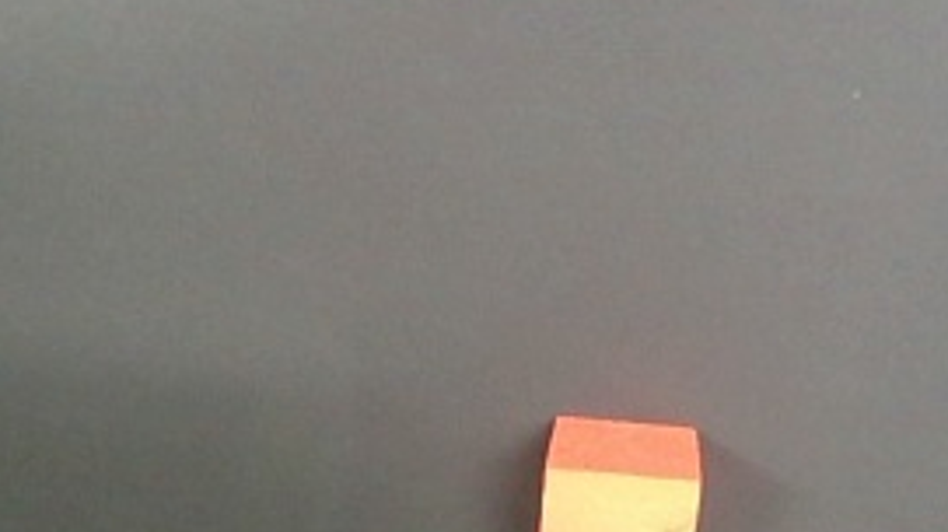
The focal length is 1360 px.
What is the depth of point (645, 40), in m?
0.555
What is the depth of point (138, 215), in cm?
57.9
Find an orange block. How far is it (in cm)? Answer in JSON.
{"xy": [620, 484], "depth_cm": 52.8}
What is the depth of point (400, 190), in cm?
57.1
